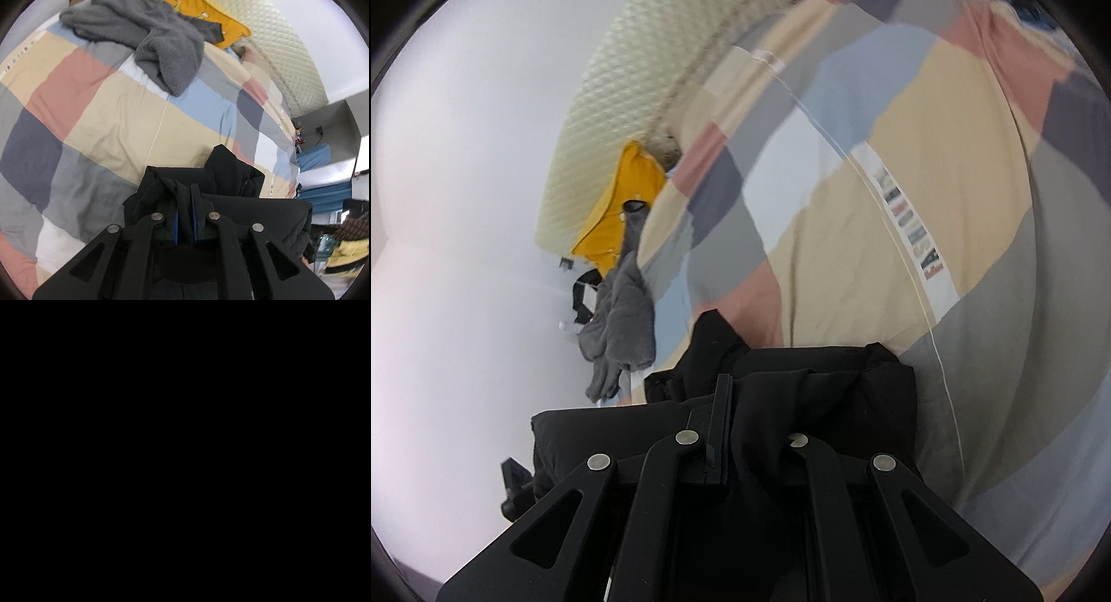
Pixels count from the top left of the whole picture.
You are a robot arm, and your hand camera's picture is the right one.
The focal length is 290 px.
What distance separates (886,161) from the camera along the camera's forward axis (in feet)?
0.85

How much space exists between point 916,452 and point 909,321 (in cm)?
11.2

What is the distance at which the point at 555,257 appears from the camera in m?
1.44

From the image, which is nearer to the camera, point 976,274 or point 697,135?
point 976,274

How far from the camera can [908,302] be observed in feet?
0.71

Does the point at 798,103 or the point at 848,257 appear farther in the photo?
the point at 798,103

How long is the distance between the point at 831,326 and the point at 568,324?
1.52 meters

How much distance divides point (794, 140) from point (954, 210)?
0.28 m

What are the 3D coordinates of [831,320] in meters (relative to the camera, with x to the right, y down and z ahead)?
(0.099, 0.012, 0.286)

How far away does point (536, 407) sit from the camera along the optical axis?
1.24 m

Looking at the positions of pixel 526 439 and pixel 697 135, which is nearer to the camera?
pixel 697 135

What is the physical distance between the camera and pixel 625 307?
71.9cm

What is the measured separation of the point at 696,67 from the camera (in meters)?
0.71

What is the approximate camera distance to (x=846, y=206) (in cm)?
29.9

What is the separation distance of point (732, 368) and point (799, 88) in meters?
0.46

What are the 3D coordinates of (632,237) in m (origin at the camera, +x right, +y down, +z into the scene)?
(-0.371, -0.252, 0.940)

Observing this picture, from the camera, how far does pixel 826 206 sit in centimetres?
32.5
